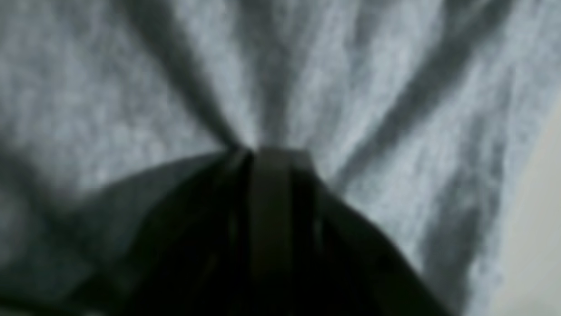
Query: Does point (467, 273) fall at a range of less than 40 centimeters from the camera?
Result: yep
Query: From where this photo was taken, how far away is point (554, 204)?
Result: 18.7 centimeters
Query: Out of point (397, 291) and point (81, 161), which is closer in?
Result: point (397, 291)
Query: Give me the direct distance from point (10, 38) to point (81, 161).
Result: 2.6 centimeters
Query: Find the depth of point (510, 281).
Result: 18.8 centimeters
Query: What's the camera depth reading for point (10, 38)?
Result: 9.7 centimeters
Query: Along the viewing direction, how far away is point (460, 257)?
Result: 16.8 centimeters
